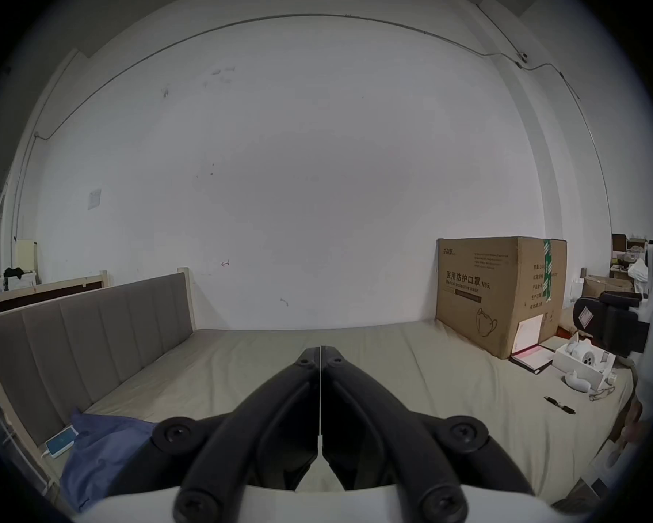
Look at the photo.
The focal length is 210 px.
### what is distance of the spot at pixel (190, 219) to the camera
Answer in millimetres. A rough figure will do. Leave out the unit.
1061

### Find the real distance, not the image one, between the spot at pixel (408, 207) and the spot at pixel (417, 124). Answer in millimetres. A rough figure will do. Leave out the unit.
608

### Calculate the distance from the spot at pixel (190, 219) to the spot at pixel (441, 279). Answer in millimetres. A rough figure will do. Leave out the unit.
1560

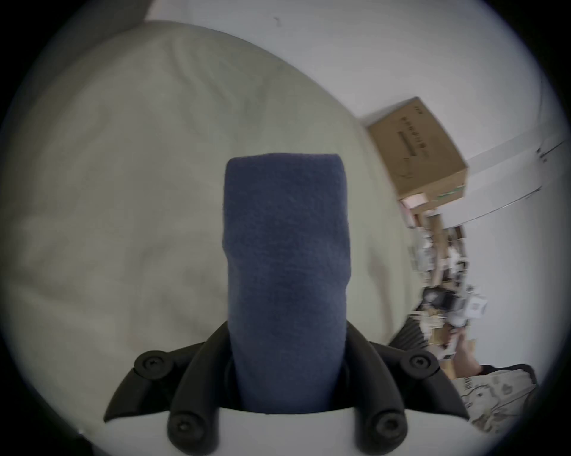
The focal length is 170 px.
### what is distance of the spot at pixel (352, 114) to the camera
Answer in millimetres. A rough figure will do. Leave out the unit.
910

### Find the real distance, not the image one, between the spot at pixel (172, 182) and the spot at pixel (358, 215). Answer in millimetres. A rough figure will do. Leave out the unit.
387

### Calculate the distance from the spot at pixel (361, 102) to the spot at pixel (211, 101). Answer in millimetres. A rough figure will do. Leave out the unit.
1044

